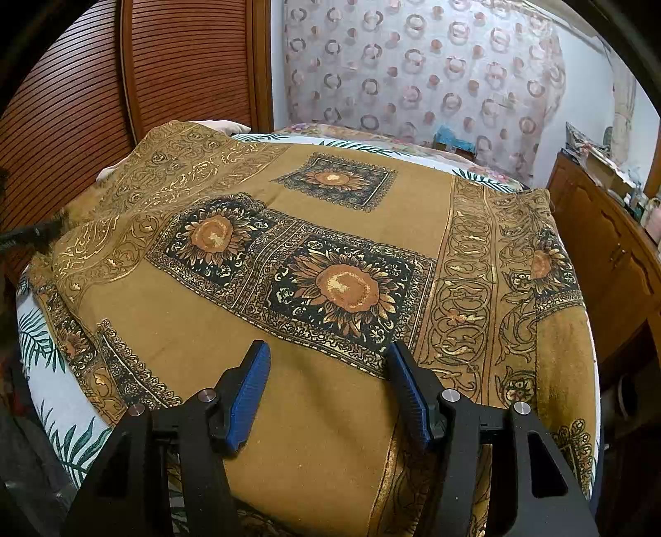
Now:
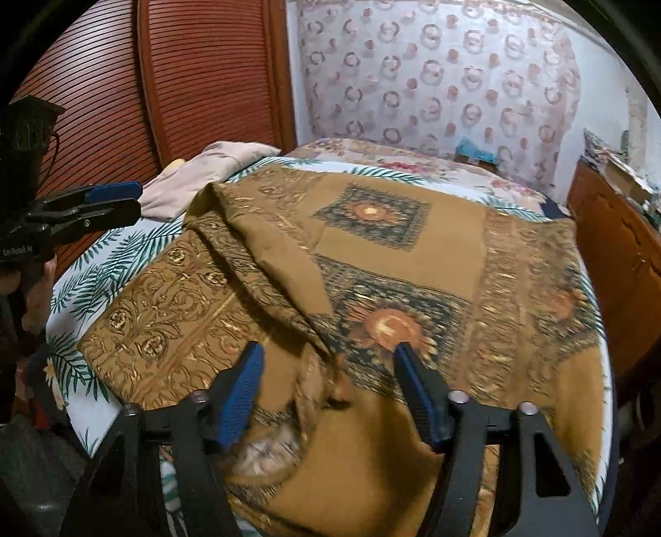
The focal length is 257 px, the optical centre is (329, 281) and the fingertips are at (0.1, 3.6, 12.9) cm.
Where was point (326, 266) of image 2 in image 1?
[279, 221]
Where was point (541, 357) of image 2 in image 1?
[516, 316]
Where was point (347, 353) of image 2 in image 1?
[295, 311]
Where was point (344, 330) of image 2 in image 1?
[292, 286]
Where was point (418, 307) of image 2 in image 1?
[376, 264]
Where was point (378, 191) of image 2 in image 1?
[343, 160]
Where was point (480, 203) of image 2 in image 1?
[450, 174]
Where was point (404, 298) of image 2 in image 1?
[361, 254]
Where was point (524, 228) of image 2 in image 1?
[497, 198]
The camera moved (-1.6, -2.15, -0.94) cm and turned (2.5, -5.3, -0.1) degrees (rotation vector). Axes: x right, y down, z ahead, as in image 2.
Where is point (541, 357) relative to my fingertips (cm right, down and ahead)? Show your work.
Same point in image 1: (516, 316)
Lens distortion: too large to triangulate
Estimated depth ≈ 11.6 cm
Right of the camera ≈ 13.5 cm
Down from the camera ≈ 4.9 cm
Offset = (right, down, depth) − fingertips = (13.5, 4.9, 11.6) − (0.1, 3.6, 12.9) = (13.4, 1.3, -1.3) cm
Would closing now pinch that exact spot? no
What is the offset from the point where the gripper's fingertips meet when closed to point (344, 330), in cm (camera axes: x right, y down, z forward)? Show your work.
Same point in image 1: (292, 286)
Lens distortion: small
Without the rotation = (292, 286) rotated by (-2.5, 5.3, 0.1) degrees = (316, 297)
Shift in y = 297 − 330 = -33 px
Pixels from centre = 297 − 281 = 16 px
Depth = (focal length × move down − pixels from centre × move ahead) ÷ shift = (257 × (-2.15) − 16 × (-0.94)) ÷ (-33) = (-552.55 − (-15.04)) ÷ (-33) = -537.51 ÷ (-33) = 16.3 cm
Right of the camera = (x − centre x) × depth ÷ focal length = (344 − 329) × 16.3 ÷ 257 = 1.0 cm
Down from the camera = (y − centre y) × depth ÷ focal length = (330 − 281) × 16.3 ÷ 257 = 3.1 cm
Offset = (right, down, depth) − fingertips = (1.0, 3.1, 16.3) − (0.1, 3.6, 12.9) = (0.9, -0.5, 3.4) cm
Would closing now pinch that exact spot? no
